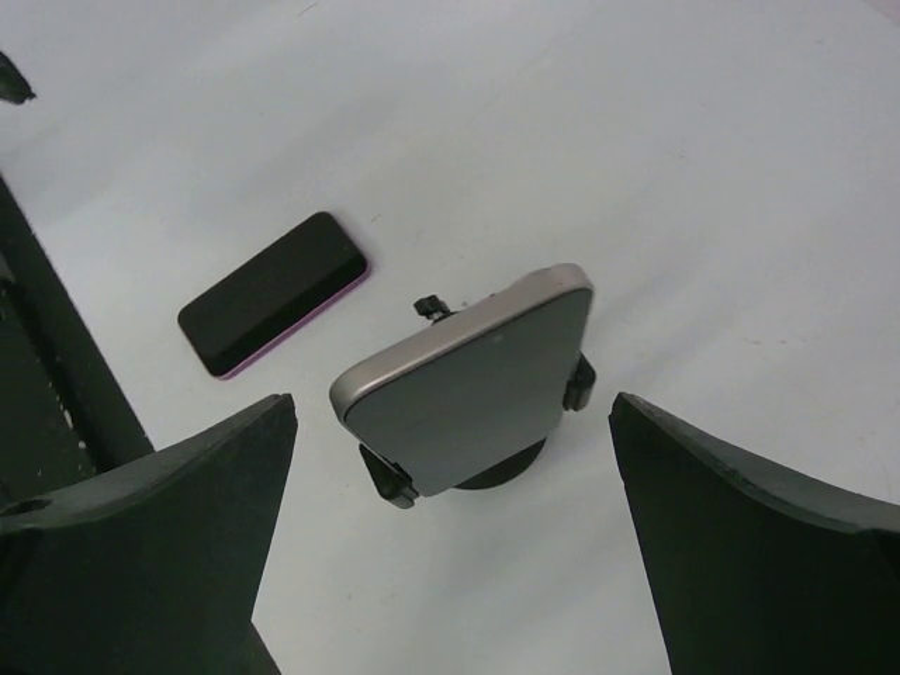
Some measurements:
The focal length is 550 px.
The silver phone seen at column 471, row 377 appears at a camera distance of 0.15 m.
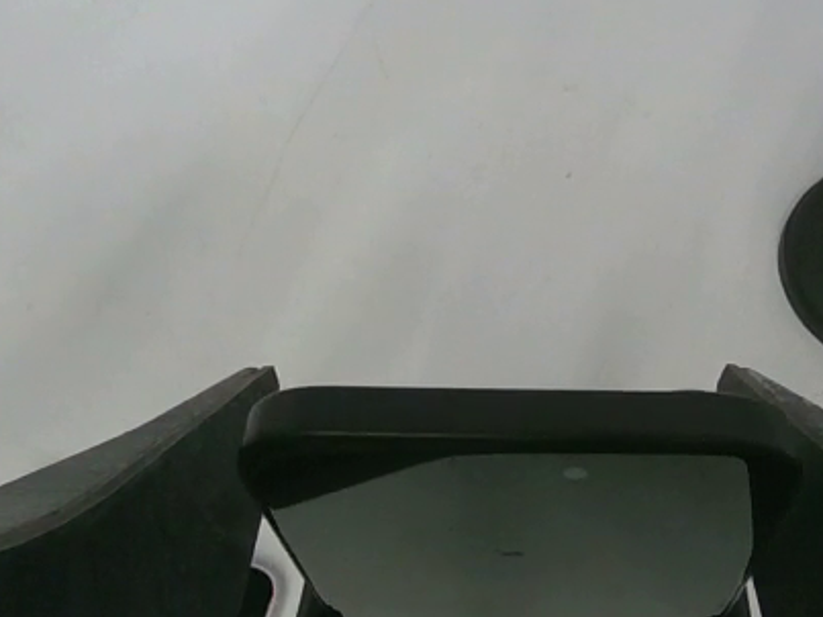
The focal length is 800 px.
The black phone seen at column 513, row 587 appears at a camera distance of 0.13 m.
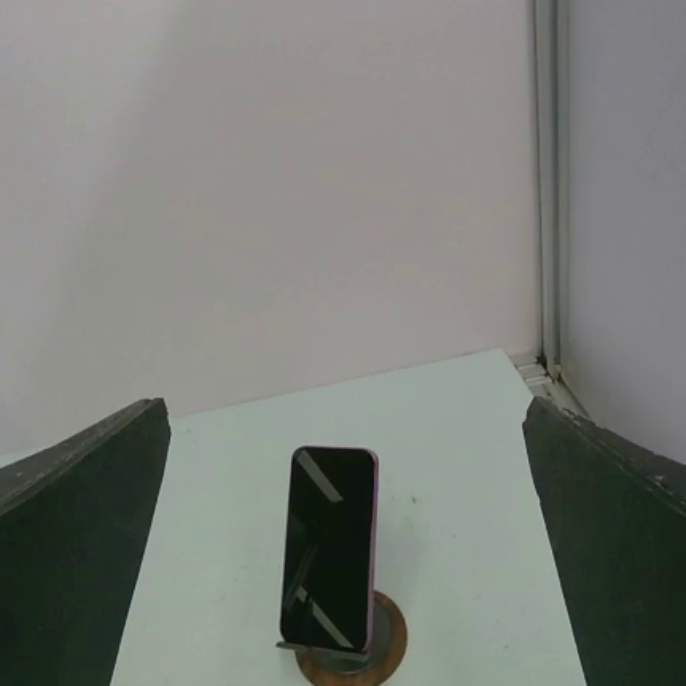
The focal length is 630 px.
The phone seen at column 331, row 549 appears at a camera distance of 0.46 m.
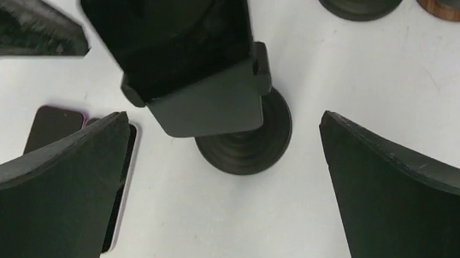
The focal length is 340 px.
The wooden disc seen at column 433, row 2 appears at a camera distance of 0.39 m.
